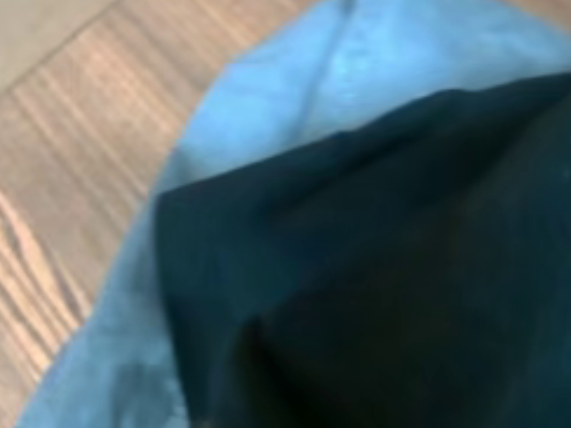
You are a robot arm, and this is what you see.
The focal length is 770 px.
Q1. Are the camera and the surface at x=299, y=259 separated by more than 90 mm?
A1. yes

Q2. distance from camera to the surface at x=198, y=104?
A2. Maybe 364 mm.

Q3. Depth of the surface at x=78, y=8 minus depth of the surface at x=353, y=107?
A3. That's about 86 mm.

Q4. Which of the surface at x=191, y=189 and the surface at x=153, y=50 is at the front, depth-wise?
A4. The surface at x=191, y=189 is closer to the camera.

